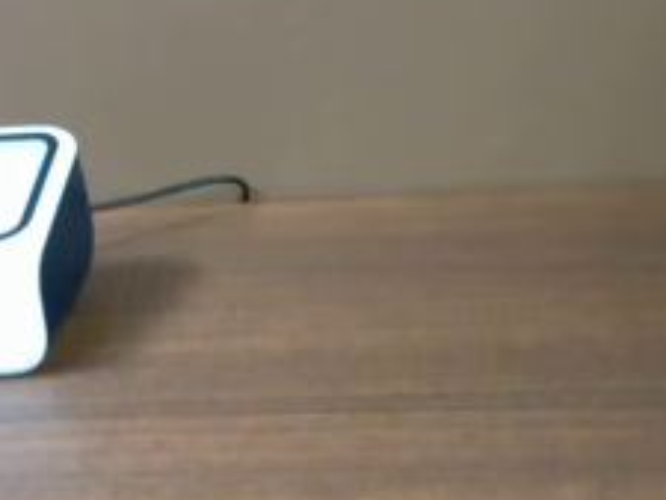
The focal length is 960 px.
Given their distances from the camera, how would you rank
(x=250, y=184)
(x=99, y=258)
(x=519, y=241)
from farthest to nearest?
(x=250, y=184) > (x=99, y=258) > (x=519, y=241)

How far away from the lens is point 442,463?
1.295 feet

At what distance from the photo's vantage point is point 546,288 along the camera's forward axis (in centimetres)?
51.0

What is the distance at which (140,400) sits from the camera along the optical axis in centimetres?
46.1

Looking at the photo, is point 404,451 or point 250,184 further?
point 250,184

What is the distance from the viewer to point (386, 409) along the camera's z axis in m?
0.433

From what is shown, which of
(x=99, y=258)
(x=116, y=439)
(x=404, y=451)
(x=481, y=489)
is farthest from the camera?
(x=99, y=258)

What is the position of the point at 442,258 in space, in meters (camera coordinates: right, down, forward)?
(0.065, 0.005, 0.555)

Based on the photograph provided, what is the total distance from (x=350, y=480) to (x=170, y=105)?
32.2cm

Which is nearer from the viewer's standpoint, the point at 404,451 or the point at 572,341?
the point at 404,451

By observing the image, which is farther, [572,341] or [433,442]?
[572,341]

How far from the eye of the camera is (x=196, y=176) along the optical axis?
0.653m

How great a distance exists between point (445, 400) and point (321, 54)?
0.863 feet

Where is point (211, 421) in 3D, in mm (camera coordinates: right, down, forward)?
(-52, 76, 440)

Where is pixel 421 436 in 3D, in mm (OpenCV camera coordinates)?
(39, 79, 412)

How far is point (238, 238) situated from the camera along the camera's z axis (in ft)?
1.994

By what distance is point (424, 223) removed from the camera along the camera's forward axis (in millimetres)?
597

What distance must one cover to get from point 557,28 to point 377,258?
0.183 m

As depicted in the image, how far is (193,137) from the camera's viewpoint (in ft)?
2.102

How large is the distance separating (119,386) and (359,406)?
120 mm

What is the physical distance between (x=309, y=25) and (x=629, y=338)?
0.278 metres

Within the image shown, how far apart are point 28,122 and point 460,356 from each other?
0.344 meters

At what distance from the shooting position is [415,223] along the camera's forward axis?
59.9 centimetres
